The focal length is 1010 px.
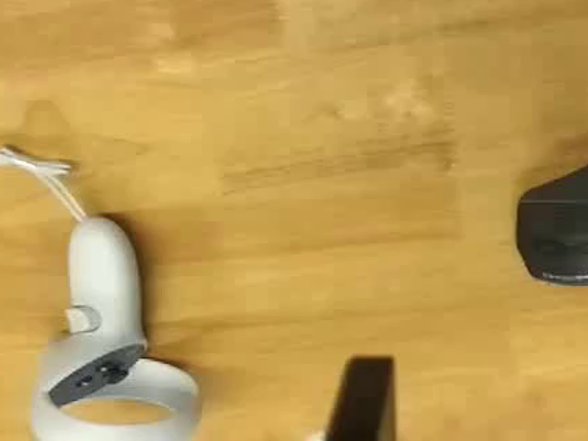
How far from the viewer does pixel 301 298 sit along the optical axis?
2.054ft

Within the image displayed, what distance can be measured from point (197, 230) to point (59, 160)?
83 mm

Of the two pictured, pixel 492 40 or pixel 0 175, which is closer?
pixel 492 40

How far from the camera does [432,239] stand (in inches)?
23.58

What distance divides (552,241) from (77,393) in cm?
28.8

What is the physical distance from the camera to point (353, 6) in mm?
538

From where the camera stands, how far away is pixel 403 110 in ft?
1.846

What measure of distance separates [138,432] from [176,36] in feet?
0.723

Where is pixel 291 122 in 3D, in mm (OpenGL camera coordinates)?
(0, 54, -572)

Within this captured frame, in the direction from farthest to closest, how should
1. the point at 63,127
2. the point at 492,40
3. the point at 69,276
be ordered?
1. the point at 69,276
2. the point at 63,127
3. the point at 492,40

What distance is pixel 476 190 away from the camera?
1.910 ft

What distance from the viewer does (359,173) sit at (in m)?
0.583

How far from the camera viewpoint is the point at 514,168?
573 mm

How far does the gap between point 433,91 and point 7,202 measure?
25.0 centimetres

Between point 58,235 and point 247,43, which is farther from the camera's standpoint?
point 58,235

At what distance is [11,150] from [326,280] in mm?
189

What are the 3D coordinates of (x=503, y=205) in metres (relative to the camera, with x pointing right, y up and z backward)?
(0.123, 0.009, -0.585)

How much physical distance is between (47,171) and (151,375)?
137 mm

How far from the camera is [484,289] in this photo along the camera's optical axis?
0.612m

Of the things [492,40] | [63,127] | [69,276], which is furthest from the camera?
[69,276]

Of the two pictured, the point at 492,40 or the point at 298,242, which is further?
the point at 298,242

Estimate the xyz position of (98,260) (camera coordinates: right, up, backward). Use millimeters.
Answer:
(-108, -23, -595)

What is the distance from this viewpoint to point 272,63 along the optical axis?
558mm
